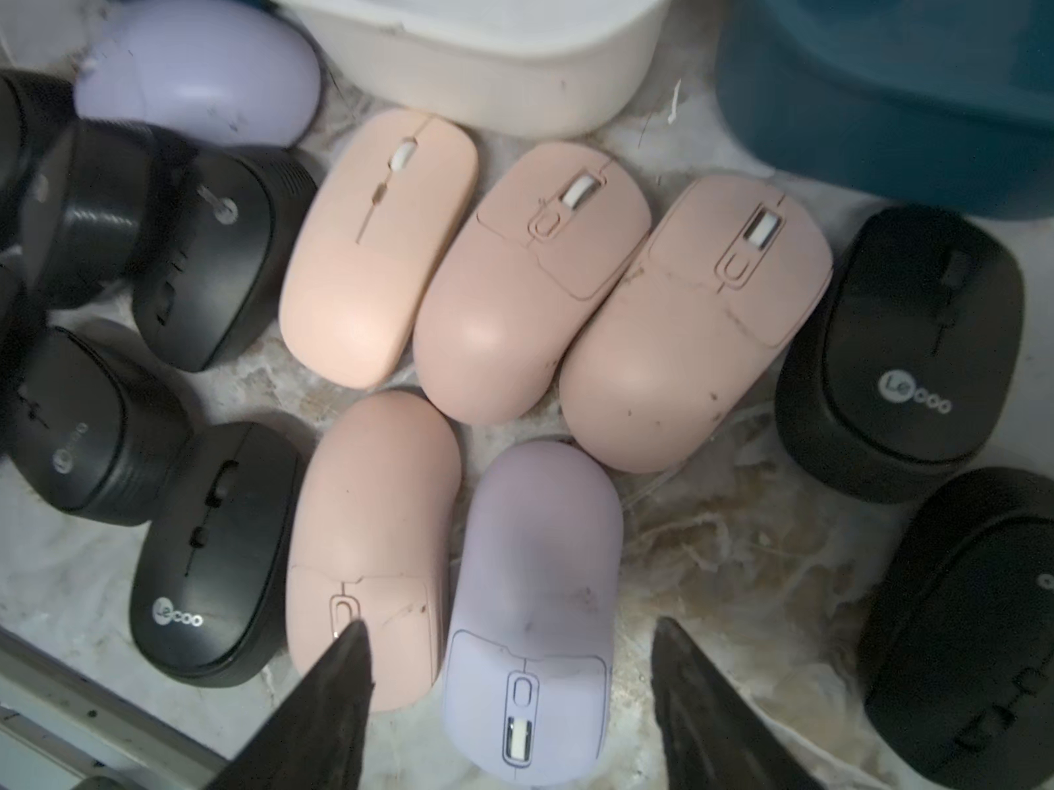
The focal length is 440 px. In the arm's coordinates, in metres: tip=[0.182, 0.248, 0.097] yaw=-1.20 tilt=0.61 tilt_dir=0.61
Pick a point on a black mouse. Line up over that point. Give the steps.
Black mouse: pixel (898, 368)
Going straight down, the gripper lands at: (540, 583)
Error right in the image ≈ 0.112 m
Error up in the image ≈ 0.064 m
Image right, in the arm's axes = (cos(yaw), sin(yaw)) = (cos(-1.20), sin(-1.20)) = (0.362, -0.932)
Image up, in the arm's axes = (-sin(yaw), cos(yaw)) = (0.932, 0.362)
Move = error right × image right + error up × image up = 0.112 × (0.362, -0.932) + 0.064 × (0.932, 0.362) = (0.100, -0.081) m
Target = tip + move = (0.182, 0.248) + (0.100, -0.081) = (0.282, 0.167) m
Distance to move = √(0.100² + (-0.081)²) = 0.129 m
Lined up already (within 0.02 m)? 0.129 ≥ 0.02, so no
